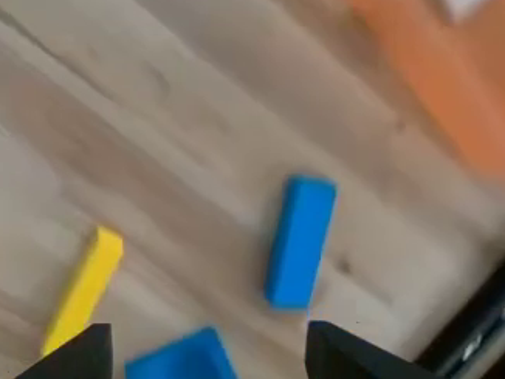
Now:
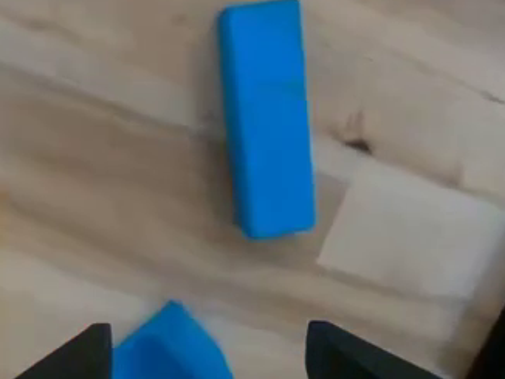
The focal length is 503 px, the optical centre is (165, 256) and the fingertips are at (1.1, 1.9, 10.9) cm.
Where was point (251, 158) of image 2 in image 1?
[287, 261]
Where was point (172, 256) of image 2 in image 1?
[220, 301]
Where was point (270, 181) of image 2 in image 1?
[293, 276]
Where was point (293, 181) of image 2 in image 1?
[305, 276]
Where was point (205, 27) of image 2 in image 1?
[281, 181]
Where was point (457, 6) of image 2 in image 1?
[419, 208]
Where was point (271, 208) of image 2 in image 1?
[288, 290]
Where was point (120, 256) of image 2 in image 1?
[190, 293]
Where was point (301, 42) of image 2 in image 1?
[334, 209]
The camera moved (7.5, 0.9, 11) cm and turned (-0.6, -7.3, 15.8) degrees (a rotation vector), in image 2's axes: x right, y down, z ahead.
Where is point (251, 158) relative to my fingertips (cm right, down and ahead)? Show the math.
Same point in image 1: (287, 261)
Lens distortion: small
With the camera's turn undone = (287, 261) rotated by (0.6, 7.3, -15.8) degrees = (352, 212)
Disparity in x = 352 - 251 = 101 px
Pixels from centre = 352 - 165 = 187 px
Depth = (focal length * move right - pixels from centre * move ahead) / disparity = (503 * 7.5 - 187 * 11) / 101 = (3772.5 - 2057) / 101 = 1715.5 / 101 = 17.0 cm
Right of the camera = (x - centre x) * depth / focal length = (251 - 165) * 17.0 / 503 = 2.9 cm
Down from the camera = (y - centre y) * depth / focal length = (158 - 256) * 17.0 / 503 = -3.3 cm
Offset = (right, down, depth) - fingertips = (2.9, -3.3, 17.0) - (1.1, 1.9, 10.9) = (1.8, -5.2, 6.1) cm
Between the fingers? no
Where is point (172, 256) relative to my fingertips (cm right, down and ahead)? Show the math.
Same point in image 1: (220, 301)
Lens distortion: small
With the camera's turn undone = (220, 301) rotated by (0.6, 7.3, -15.8) degrees = (295, 271)
Disparity in x = 295 - 172 = 123 px
Pixels from centre = 295 - 165 = 130 px
Depth = (focal length * move right - pixels from centre * move ahead) / disparity = (503 * 7.5 - 130 * 11) / 123 = (3772.5 - 1430) / 123 = 2342.5 / 123 = 19.0 cm
Right of the camera = (x - centre x) * depth / focal length = (172 - 165) * 19.0 / 503 = 0.3 cm
Down from the camera = (y - centre y) * depth / focal length = (256 - 256) * 19.0 / 503 = 0.0 cm
Offset = (right, down, depth) - fingertips = (0.3, 0.0, 19.0) - (1.1, 1.9, 10.9) = (-0.8, -1.9, 8.1) cm
Between the fingers? no
